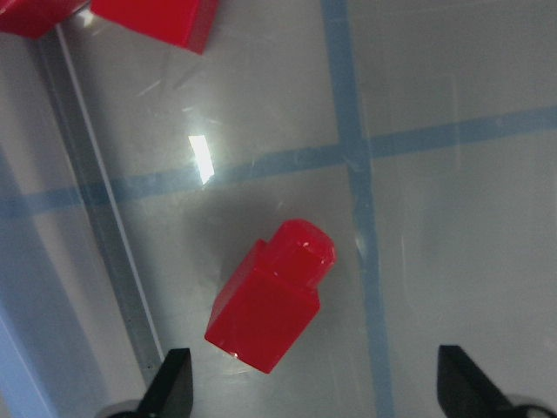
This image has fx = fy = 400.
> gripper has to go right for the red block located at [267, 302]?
No.
